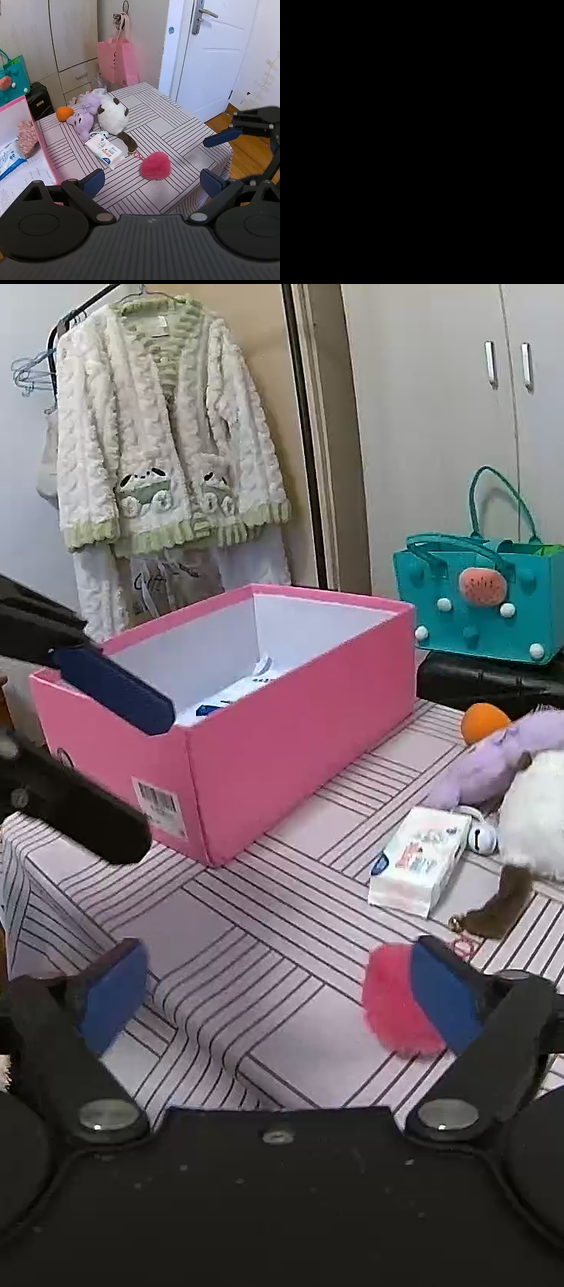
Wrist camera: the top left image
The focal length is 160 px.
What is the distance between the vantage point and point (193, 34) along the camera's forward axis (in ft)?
2.117

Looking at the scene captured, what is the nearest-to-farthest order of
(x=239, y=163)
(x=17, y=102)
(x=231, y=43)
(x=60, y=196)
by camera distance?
(x=60, y=196), (x=17, y=102), (x=231, y=43), (x=239, y=163)

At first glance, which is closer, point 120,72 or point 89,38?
point 120,72

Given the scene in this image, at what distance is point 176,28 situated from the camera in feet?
1.893

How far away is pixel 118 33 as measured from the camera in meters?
0.775

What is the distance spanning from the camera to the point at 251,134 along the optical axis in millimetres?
191

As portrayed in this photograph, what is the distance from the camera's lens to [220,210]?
0.065 m

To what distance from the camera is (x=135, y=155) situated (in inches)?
14.11

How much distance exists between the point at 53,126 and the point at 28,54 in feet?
2.404

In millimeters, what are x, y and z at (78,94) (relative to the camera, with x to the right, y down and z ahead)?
(-504, -369, 1211)

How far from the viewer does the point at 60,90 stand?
41.57 inches

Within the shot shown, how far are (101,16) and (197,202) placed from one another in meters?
1.217

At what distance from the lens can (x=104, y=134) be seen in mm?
376

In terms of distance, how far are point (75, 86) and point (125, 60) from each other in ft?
1.855

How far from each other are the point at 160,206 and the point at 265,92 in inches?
57.28

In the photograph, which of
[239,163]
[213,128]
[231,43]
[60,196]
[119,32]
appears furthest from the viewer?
[213,128]

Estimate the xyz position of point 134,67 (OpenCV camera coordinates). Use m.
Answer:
(-0.034, -0.400, 0.826)

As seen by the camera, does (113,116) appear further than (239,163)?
No

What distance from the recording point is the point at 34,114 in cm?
78.9

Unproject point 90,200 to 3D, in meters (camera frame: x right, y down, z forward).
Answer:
(-0.026, 0.032, 0.078)

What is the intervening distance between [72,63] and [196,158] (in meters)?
1.069

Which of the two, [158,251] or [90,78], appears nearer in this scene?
[158,251]

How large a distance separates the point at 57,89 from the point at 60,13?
0.558m
